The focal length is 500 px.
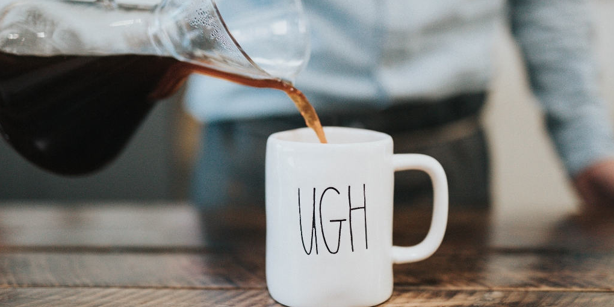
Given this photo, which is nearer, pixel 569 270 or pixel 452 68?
pixel 569 270

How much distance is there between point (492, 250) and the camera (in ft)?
2.20

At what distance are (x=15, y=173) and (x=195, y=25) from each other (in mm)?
1886

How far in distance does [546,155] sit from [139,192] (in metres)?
1.63

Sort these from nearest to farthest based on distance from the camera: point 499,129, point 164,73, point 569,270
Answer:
point 164,73, point 569,270, point 499,129

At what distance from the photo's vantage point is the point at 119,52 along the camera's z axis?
0.48m

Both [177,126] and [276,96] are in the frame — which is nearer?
[276,96]

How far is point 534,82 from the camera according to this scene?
3.54 ft

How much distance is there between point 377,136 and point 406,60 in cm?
44

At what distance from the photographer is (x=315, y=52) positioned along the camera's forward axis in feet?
2.95

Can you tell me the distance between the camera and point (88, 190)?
205 cm

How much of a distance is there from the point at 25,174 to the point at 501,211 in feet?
6.13

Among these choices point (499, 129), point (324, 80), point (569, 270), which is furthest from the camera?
point (499, 129)

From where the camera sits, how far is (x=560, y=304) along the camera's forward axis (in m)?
0.50

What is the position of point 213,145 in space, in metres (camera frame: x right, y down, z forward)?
(-0.19, -0.02, 1.00)

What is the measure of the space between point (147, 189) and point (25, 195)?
496mm

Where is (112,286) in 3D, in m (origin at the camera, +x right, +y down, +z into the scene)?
(-0.22, 0.15, 0.55)

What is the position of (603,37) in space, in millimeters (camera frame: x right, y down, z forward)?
(1059, -414, 1775)

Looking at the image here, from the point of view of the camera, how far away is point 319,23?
0.89 metres

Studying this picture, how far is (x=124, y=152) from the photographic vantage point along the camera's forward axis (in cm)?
198

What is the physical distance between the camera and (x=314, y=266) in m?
0.48

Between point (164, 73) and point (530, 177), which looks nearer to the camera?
point (164, 73)

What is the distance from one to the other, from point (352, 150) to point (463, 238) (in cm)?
34
